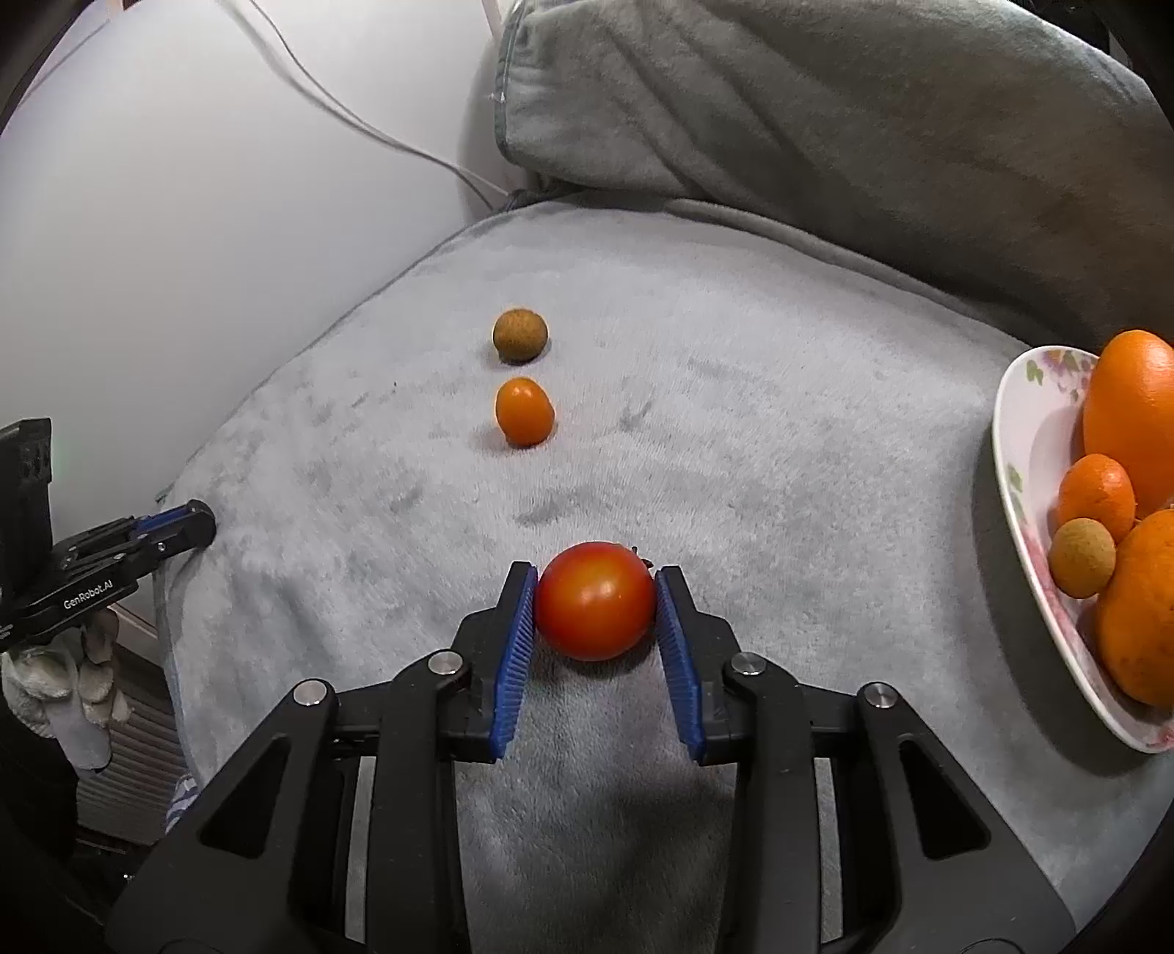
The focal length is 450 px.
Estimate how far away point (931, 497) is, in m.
0.128
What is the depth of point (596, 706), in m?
0.114
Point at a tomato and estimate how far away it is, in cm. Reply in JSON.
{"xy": [596, 594], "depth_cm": 10.8}
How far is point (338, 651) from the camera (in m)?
0.136
